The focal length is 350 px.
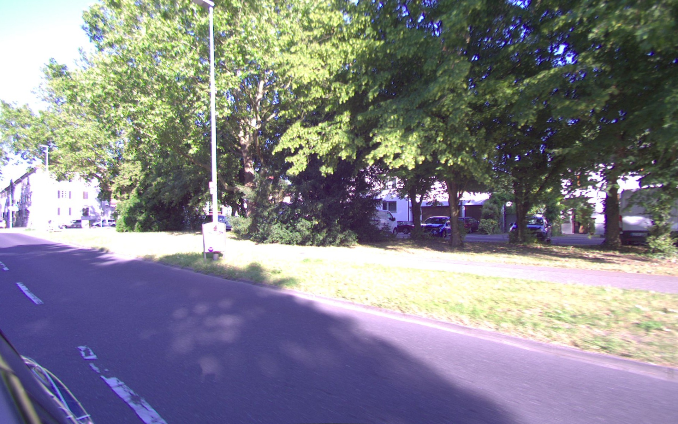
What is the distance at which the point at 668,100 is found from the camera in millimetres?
8712

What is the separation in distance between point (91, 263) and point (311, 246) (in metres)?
8.98

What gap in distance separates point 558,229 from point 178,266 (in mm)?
11990

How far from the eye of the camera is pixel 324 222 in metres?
17.7

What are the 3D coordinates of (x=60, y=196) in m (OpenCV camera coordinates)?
(-46.71, -2.34, 60.22)

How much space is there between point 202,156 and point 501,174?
22818 mm

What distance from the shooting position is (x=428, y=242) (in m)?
17.9

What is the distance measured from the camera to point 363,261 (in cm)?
1126

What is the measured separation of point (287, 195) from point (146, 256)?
8998 millimetres

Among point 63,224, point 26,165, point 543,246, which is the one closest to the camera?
point 543,246

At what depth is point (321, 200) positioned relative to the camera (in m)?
16.3

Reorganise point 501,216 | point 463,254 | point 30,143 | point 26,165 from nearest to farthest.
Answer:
point 463,254 → point 501,216 → point 30,143 → point 26,165

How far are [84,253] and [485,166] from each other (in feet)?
57.2

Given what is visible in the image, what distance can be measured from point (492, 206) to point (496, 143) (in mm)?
21738

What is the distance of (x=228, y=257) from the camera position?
1174 cm

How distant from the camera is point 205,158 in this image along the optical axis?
80.1ft

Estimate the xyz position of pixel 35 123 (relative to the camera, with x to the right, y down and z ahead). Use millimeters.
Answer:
(-31626, -9033, 37408)

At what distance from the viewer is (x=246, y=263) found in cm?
1028

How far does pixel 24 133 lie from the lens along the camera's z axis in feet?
108

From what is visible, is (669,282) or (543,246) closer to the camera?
(669,282)

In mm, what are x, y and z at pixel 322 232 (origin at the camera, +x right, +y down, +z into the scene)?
(-527, 1013, 16759)

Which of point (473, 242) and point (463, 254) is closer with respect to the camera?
point (463, 254)

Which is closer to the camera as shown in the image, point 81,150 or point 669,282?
point 669,282
